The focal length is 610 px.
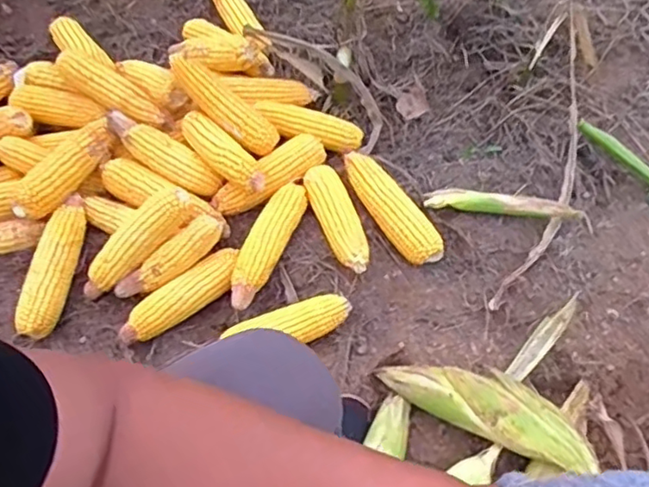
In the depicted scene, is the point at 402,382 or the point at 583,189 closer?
the point at 402,382

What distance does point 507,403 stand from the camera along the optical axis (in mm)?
728

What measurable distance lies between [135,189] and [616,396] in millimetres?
755

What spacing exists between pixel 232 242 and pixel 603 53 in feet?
2.510

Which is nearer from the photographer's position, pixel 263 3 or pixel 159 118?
pixel 159 118

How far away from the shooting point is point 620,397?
80.8cm

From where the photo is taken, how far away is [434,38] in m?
1.141

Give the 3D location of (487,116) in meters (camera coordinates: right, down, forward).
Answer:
(0.279, -0.217, 1.048)

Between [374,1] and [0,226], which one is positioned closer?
[0,226]

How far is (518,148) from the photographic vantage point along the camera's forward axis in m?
0.988

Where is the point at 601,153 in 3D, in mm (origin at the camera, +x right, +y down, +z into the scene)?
(444, -144, 982)

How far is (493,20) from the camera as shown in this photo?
112.0 cm

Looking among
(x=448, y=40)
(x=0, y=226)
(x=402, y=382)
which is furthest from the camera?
(x=448, y=40)

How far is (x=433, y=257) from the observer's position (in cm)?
91.1

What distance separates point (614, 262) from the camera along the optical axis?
0.903m

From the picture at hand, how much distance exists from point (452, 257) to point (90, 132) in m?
0.590

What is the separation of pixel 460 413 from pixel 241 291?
0.339 m

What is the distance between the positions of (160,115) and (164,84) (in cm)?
5.5

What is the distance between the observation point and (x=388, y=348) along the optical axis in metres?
0.846

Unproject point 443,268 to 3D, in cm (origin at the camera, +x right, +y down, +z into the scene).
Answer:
(17.9, 3.8, 92.3)

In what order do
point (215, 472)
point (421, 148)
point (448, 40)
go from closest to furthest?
1. point (215, 472)
2. point (421, 148)
3. point (448, 40)

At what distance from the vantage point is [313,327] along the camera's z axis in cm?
84.4

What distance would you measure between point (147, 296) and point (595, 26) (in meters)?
0.924
